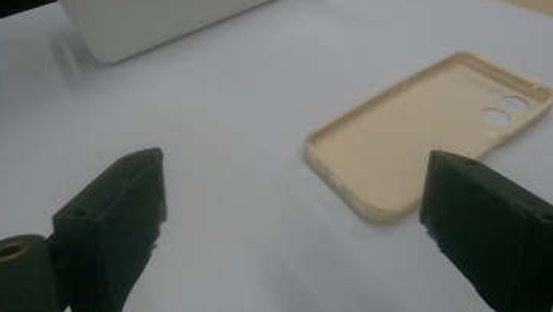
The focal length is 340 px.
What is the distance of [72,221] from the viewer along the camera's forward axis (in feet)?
0.200

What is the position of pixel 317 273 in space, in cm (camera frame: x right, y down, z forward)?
(2.2, 6.3, 18.2)

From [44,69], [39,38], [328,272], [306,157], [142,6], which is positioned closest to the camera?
[328,272]

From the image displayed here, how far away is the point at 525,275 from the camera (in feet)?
0.232

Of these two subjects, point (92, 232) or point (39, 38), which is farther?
point (39, 38)

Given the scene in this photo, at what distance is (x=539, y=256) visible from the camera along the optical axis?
6.9 cm

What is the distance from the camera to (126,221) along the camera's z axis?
72 millimetres

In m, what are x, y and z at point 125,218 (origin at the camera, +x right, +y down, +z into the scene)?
(-0.033, 0.013, 0.071)

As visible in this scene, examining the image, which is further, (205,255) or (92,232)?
(205,255)

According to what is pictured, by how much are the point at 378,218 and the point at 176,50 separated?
0.256m

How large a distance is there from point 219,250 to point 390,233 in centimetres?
9.7

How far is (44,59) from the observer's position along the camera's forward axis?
347 mm

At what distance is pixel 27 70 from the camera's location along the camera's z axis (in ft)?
1.101

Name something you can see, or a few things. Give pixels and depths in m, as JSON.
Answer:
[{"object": "beige case", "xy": [432, 132], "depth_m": 0.236}]

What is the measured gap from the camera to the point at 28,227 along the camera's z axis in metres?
0.215

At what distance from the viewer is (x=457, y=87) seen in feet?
0.867

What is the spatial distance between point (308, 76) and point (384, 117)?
0.253ft

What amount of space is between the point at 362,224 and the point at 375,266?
0.025 metres
